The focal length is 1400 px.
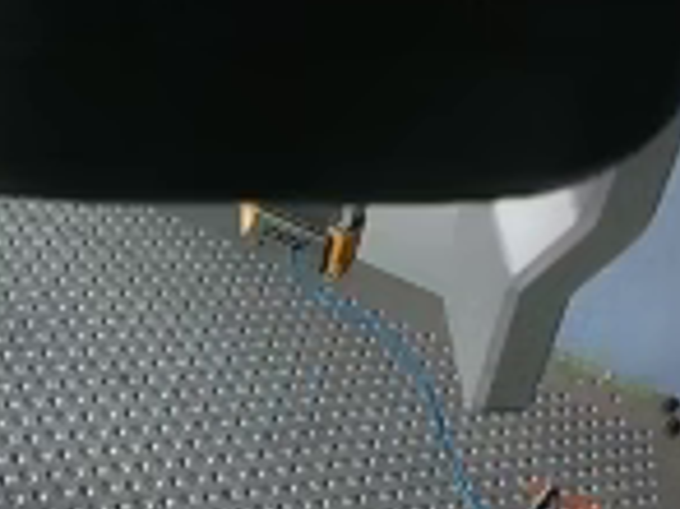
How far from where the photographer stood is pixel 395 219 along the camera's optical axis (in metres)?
1.56

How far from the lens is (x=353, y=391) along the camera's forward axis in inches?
35.75

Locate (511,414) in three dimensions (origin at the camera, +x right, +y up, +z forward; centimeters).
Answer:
(11.2, -10.7, 96.2)

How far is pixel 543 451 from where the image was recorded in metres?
0.94

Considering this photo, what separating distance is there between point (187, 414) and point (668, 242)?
58.8 centimetres

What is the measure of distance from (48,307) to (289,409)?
0.524 ft

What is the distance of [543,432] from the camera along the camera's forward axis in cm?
95.9

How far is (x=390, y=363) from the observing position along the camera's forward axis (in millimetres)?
958

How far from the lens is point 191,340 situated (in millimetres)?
880

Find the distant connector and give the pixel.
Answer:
(326, 238)

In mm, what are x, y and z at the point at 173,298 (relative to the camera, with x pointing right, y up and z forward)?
(-108, -28, 913)

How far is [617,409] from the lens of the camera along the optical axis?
3.384 feet

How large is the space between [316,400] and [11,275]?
0.21 meters

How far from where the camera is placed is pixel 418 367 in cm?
96.8

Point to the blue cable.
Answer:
(451,455)
